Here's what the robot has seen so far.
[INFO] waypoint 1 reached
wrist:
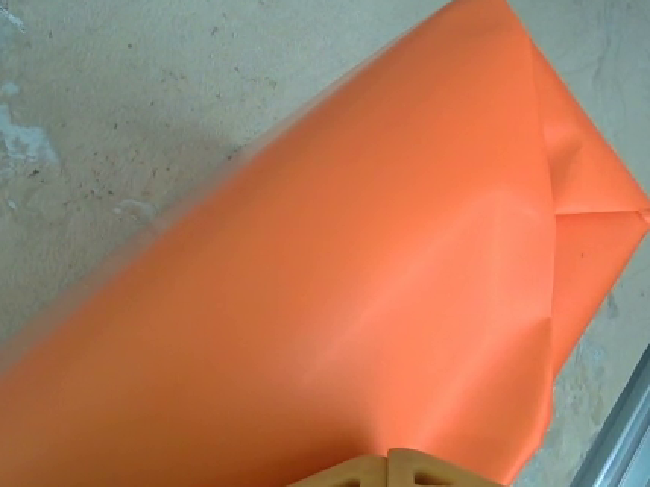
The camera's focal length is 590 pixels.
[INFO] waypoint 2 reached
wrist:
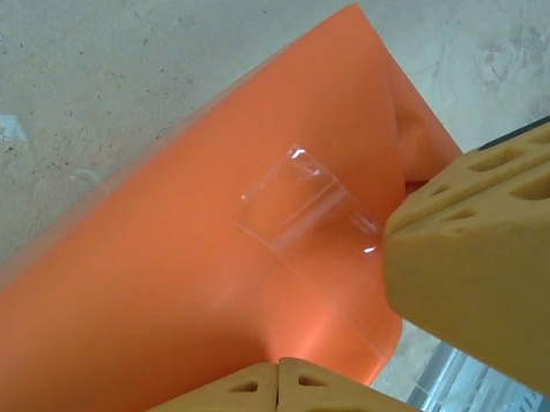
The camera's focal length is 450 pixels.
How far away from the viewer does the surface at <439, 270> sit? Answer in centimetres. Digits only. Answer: 7.5
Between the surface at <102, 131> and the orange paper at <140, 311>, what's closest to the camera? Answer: orange paper at <140, 311>
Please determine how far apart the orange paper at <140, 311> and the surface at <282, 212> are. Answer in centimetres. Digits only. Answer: 3.5
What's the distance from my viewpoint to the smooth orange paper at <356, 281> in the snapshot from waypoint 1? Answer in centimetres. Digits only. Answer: 9.1
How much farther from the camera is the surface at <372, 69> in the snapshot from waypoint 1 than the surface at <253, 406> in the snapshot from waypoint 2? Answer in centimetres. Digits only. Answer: 3.7
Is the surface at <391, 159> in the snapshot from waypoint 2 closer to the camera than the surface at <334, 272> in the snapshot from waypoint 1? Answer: no
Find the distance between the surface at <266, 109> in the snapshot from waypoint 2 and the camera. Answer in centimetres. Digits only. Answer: 10.0
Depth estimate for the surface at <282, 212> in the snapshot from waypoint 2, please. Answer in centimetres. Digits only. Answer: 9.5
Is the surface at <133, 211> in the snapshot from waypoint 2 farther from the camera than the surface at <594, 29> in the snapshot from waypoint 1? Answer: no
